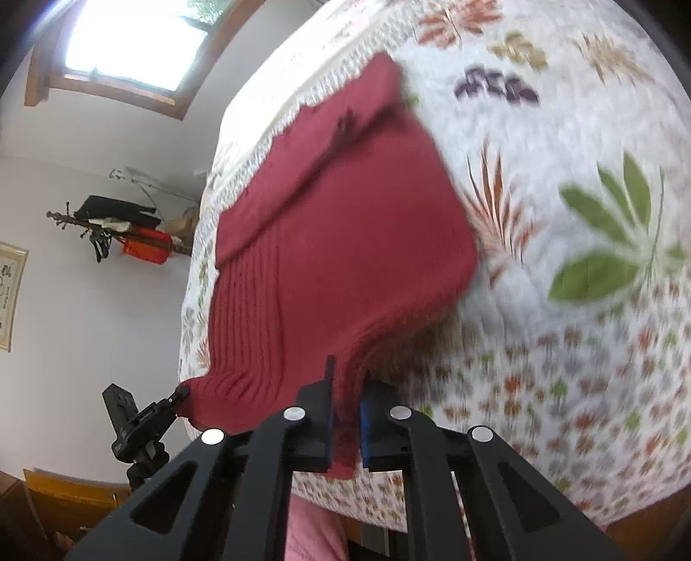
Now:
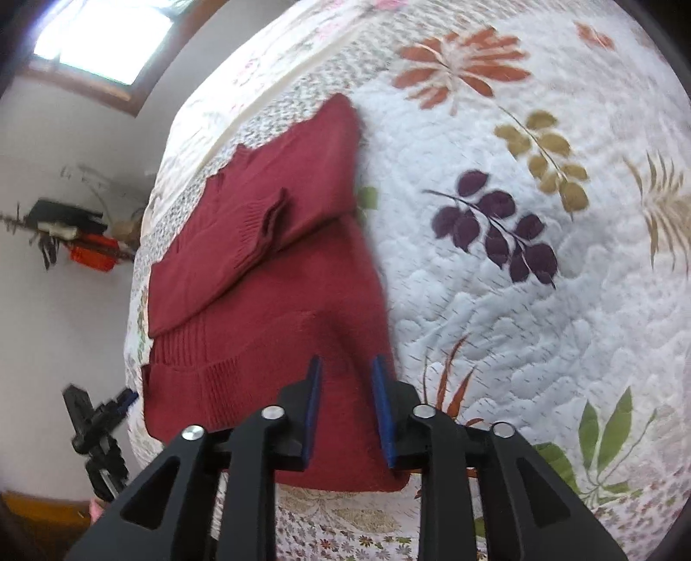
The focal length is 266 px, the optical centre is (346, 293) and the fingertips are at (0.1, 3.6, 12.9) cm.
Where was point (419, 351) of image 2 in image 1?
[463, 156]
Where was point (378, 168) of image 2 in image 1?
[416, 86]
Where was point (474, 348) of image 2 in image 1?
[497, 142]
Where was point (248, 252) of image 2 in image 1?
[325, 148]
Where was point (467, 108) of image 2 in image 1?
[468, 43]
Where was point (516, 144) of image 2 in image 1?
[500, 52]
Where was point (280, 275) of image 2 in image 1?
[353, 157]
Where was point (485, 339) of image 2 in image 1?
[502, 133]
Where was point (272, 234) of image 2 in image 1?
[344, 130]
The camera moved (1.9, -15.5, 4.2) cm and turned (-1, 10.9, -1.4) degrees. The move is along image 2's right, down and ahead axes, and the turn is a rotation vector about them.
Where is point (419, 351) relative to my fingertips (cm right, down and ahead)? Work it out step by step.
Match in image 1: (463, 156)
Lens distortion: too large to triangulate
Depth by eye ≈ 16.5 cm
Right of the camera ≈ 4.8 cm
Down from the camera ≈ 3.8 cm
Offset = (right, down, depth) − fingertips = (4.8, 3.8, 16.5) − (0.1, 3.6, 12.9) = (4.7, 0.2, 3.6) cm
Between the fingers? no
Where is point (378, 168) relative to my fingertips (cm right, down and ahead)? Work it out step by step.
Match in image 1: (416, 86)
Lens distortion: too large to triangulate
Depth by eye ≈ 21.9 cm
Right of the camera ≈ 2.9 cm
Down from the camera ≈ -11.3 cm
Offset = (right, down, depth) − fingertips = (2.9, -11.3, 21.9) − (0.1, 3.6, 12.9) = (2.8, -14.9, 9.0) cm
Between the fingers? no
